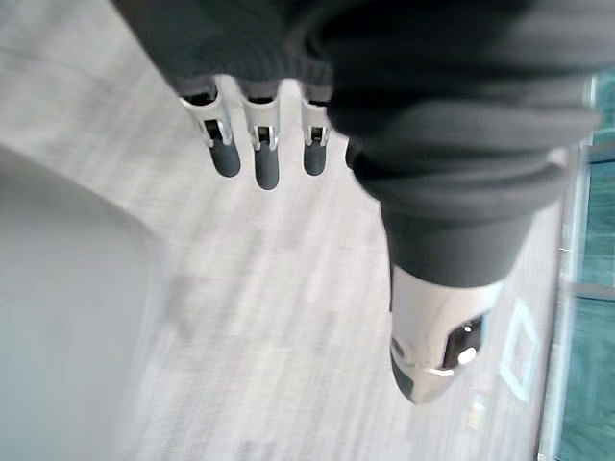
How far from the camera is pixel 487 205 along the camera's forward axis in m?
0.06

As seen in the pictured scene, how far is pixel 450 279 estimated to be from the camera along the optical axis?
7.2 cm

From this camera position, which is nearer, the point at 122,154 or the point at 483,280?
the point at 483,280

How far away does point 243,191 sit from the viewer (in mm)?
635

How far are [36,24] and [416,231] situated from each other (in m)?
0.64

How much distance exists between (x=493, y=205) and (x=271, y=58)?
6.3 cm

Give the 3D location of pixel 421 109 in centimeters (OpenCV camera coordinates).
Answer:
(1.9, -2.3, 5.1)

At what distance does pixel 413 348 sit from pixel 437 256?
0.03 m

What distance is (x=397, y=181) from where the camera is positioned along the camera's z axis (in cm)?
6.0

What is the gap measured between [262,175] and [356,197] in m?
0.68

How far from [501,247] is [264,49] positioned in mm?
72

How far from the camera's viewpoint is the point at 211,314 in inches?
23.36

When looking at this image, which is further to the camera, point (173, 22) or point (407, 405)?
point (407, 405)

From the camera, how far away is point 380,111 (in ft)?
0.17

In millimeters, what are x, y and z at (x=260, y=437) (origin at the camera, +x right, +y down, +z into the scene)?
(-123, 456, 667)

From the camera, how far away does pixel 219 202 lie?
0.60 metres

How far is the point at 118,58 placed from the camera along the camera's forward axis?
491mm

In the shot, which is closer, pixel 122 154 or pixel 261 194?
pixel 122 154

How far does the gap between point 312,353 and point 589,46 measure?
2.590 ft

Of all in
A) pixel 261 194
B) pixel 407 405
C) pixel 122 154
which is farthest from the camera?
pixel 407 405

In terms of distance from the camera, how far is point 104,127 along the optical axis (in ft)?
1.57

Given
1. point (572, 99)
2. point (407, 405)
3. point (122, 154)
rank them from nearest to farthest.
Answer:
point (572, 99) → point (122, 154) → point (407, 405)

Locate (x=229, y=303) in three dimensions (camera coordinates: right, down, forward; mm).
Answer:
(-181, 139, 616)
